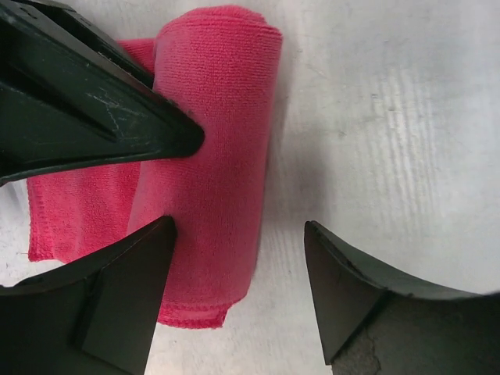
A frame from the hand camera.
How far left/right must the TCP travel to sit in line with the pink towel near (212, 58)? 0.4 inches to the left
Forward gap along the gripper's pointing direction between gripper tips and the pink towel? ~1.8 inches
